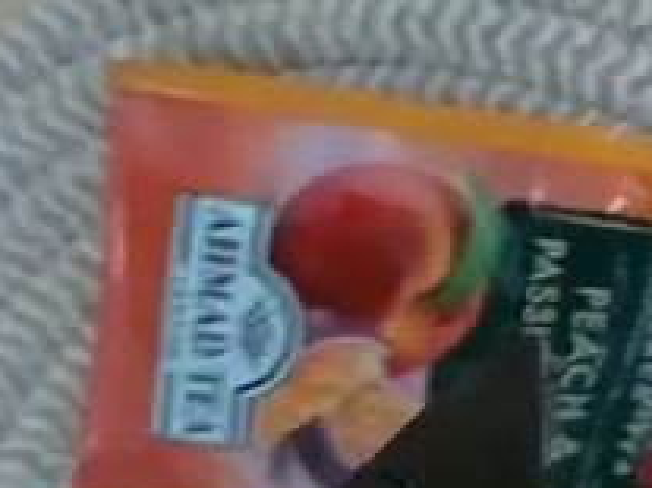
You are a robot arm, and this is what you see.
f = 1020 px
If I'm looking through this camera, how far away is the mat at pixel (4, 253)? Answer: It's about 15.1 centimetres away.
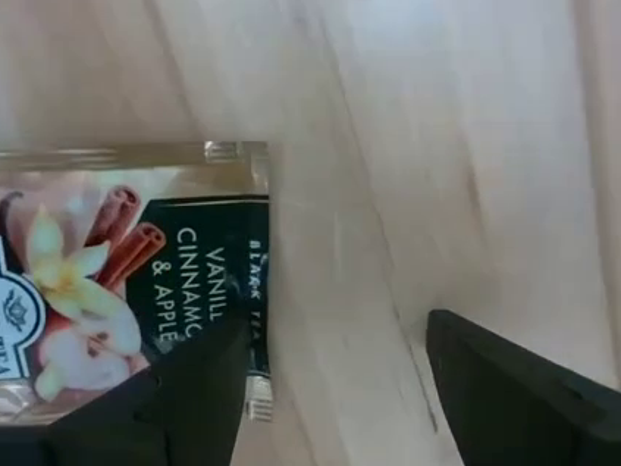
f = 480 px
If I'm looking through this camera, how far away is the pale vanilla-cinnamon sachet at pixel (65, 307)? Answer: It's about 9.9 centimetres away.
